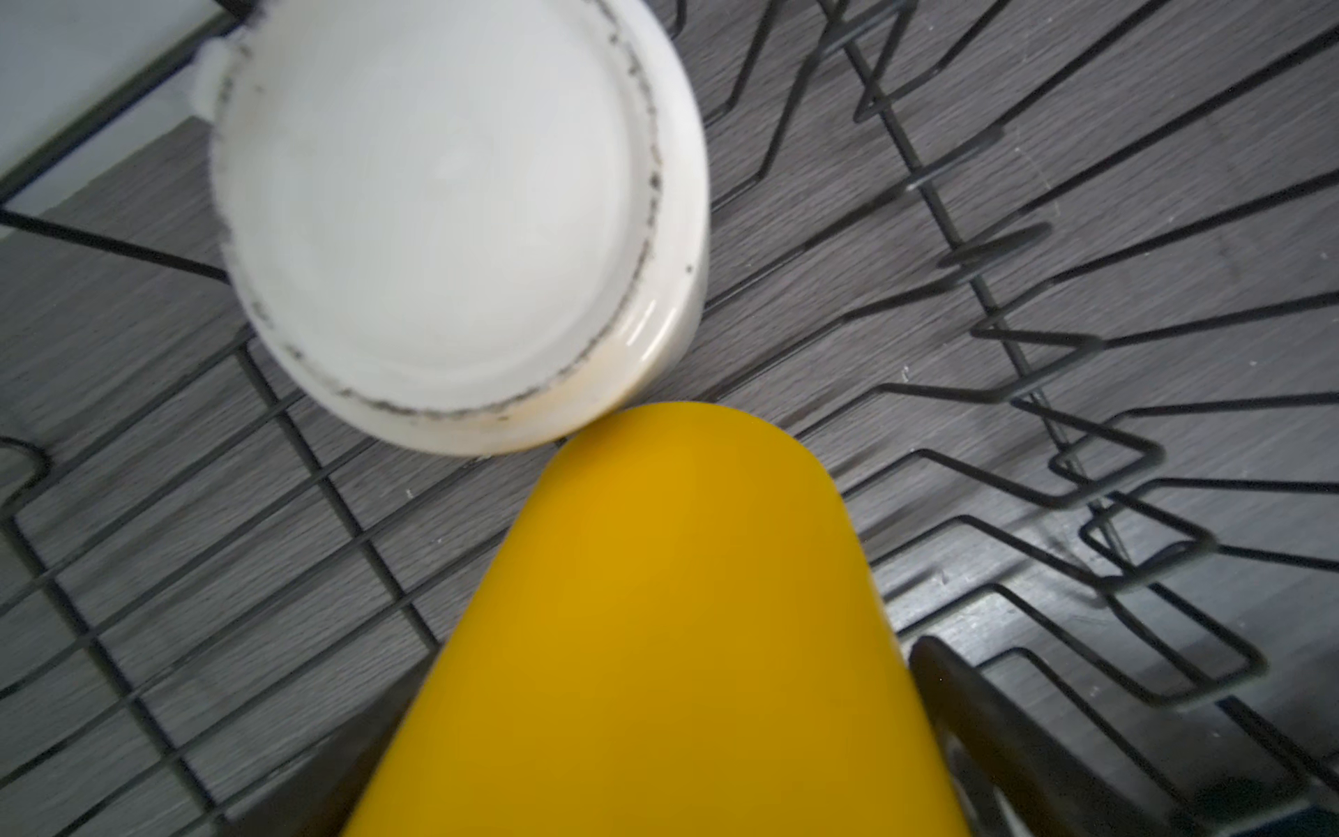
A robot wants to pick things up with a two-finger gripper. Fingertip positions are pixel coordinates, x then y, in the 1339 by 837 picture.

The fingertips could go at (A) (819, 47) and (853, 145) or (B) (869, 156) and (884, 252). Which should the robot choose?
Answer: B

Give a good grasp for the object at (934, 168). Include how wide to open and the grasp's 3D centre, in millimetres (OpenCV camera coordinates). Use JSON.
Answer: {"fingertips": [[865, 168], [891, 246]], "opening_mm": 27, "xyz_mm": [68, -64, 164]}

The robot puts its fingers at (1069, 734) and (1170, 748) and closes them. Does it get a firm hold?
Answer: No

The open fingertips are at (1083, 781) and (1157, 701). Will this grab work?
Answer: Yes

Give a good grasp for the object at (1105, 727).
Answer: [[1097, 768], [1146, 717]]

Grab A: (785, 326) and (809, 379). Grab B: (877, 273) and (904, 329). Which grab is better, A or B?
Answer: B

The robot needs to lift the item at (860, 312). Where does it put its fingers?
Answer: [[856, 278], [875, 343]]

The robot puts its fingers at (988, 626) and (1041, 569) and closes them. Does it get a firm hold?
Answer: Yes

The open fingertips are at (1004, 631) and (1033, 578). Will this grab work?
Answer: Yes

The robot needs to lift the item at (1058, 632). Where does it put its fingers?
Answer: [[1008, 634], [1041, 580]]

